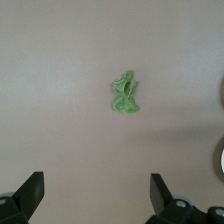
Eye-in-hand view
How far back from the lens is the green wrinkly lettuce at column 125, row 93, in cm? 52.0 centimeters
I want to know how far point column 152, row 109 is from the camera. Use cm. 55.1 centimeters
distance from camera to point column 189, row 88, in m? 0.542 meters
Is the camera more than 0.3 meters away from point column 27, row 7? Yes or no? Yes
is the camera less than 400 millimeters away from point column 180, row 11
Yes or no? No
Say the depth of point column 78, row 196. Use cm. 58.6 centimeters
